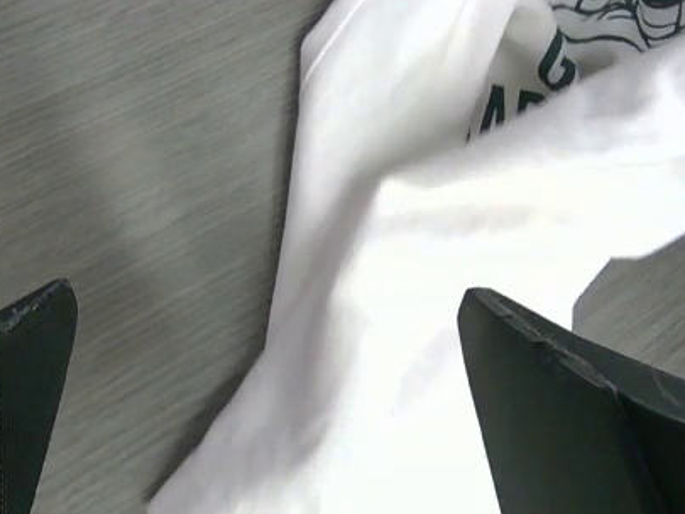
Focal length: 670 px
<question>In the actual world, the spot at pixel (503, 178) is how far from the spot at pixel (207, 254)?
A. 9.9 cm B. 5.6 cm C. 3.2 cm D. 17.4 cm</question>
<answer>A</answer>
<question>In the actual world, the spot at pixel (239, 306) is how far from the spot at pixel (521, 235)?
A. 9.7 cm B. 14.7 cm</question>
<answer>A</answer>
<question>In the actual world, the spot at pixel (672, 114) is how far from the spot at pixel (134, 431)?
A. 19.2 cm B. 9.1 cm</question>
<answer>A</answer>
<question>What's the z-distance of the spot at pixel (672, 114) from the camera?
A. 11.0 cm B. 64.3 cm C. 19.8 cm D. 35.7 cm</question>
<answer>C</answer>
